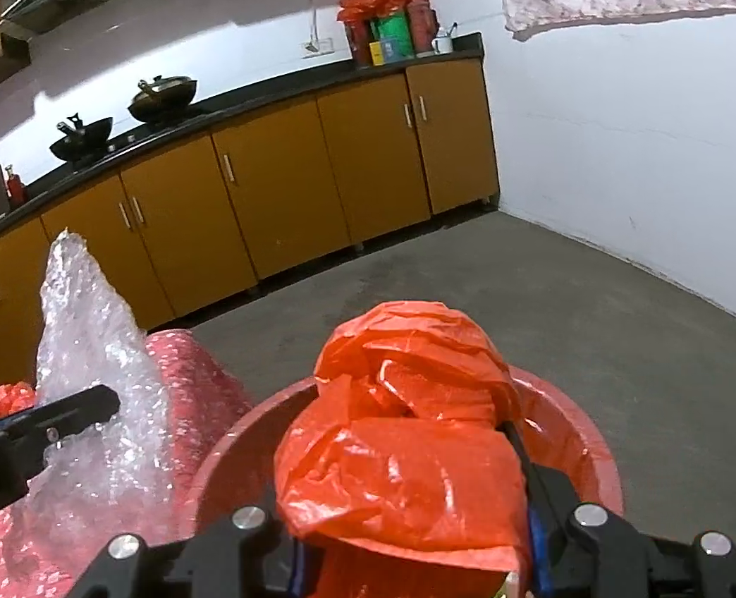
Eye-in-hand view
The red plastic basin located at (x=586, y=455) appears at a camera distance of 22.5 centimeters.
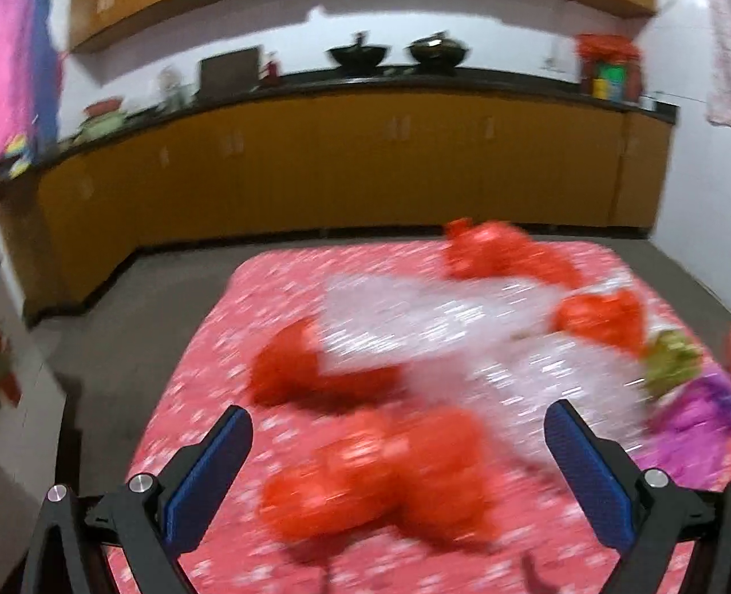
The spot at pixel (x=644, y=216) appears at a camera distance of 150.6 centimeters.
